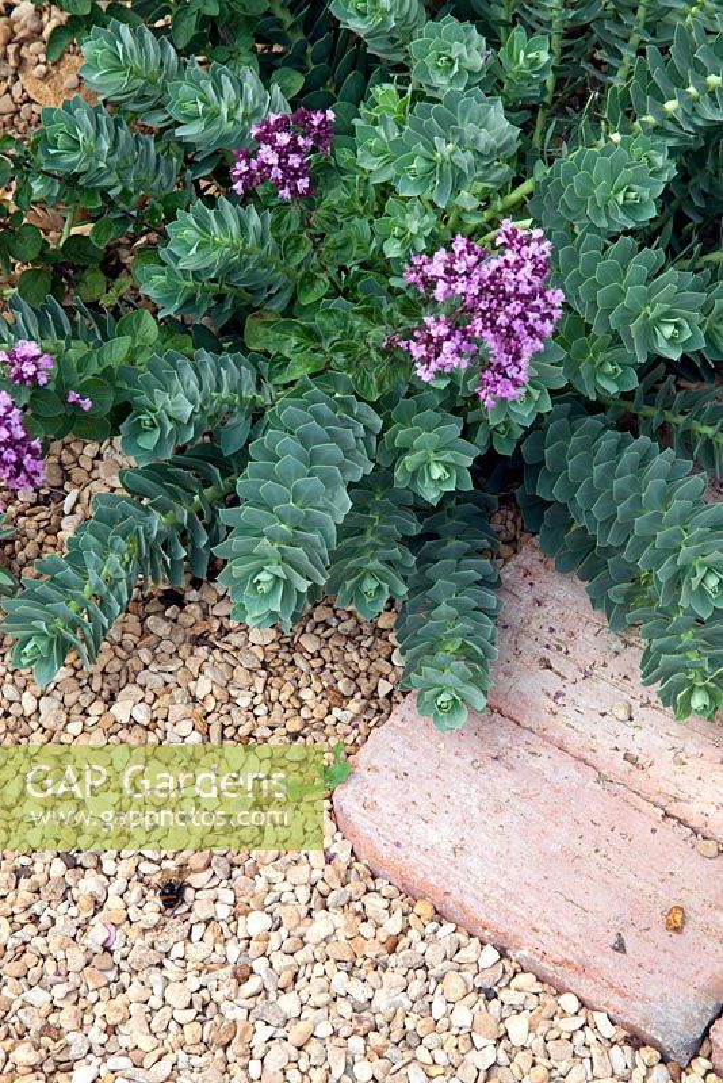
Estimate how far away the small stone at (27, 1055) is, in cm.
236.7
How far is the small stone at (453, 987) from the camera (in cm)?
242.2
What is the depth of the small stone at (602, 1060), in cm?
234.0
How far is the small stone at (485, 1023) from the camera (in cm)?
238.5
